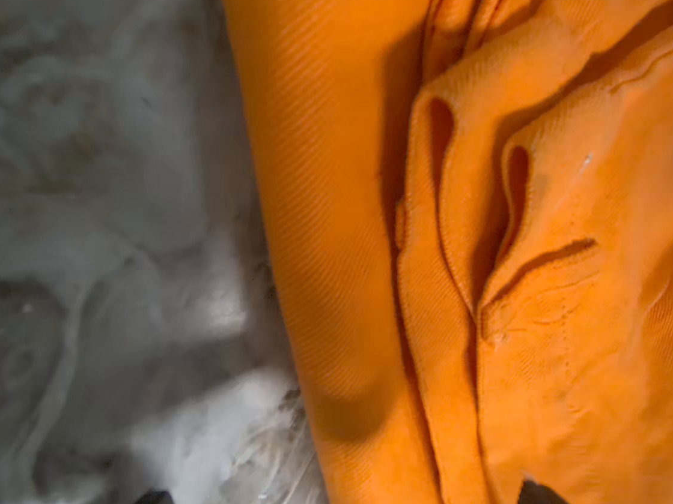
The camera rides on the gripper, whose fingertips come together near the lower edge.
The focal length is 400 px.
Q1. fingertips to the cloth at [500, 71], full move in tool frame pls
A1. 34 mm right, 85 mm up, 39 mm forward.

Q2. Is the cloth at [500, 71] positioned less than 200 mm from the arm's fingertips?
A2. Yes.

